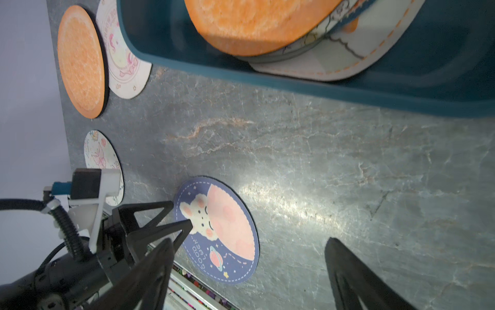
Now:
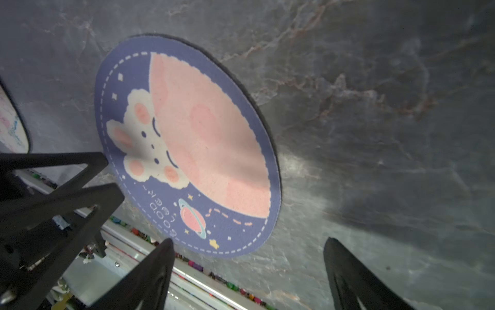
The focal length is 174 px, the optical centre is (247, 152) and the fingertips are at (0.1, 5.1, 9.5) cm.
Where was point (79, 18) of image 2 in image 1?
[182, 162]
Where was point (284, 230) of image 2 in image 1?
[261, 268]
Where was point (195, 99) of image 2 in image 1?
[226, 204]
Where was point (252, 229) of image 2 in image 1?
[246, 266]
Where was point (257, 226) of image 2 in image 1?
[248, 265]
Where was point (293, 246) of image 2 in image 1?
[265, 277]
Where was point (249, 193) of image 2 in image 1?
[245, 247]
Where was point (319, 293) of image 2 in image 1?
[279, 308]
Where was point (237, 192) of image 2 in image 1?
[240, 246]
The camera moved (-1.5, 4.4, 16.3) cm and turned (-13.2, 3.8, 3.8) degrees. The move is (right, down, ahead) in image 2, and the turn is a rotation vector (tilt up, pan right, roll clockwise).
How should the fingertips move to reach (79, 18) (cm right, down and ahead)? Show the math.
In image 1: (182, 162)
Lens distortion: small, but non-square pixels can throw off triangulation
Estimated depth ≈ 11.7 cm
Right of the camera ≈ -11.4 cm
Down from the camera ≈ -8.4 cm
From the fingertips = (right, down, depth) - fingertips = (-11.4, -8.4, 11.7) - (0.1, 5.1, 9.5) = (-11.5, -13.5, 2.2) cm
Is that point where the fingertips would close? no
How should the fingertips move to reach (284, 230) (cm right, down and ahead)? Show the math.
In image 1: (261, 268)
Lens distortion: small
Corrected for the turn = (261, 268) rotated by (13.2, -3.8, -3.8) degrees = (254, 216)
Disparity in x = 254 - 284 = -30 px
Pixels from centre = 254 - 247 = 7 px
Depth = (focal length * move right - pixels from centre * move ahead) / disparity = (174 * (-1.5) - 7 * 16.3) / (-30) = (-261 - 114.1) / (-30) = -375.1 / (-30) = 12.5 cm
Right of the camera ≈ 2.7 cm
Down from the camera ≈ 5.2 cm
From the fingertips = (right, down, depth) - fingertips = (2.7, 5.2, 12.5) - (0.1, 5.1, 9.5) = (2.6, 0.1, 3.0) cm
Is that point where the fingertips would close? no
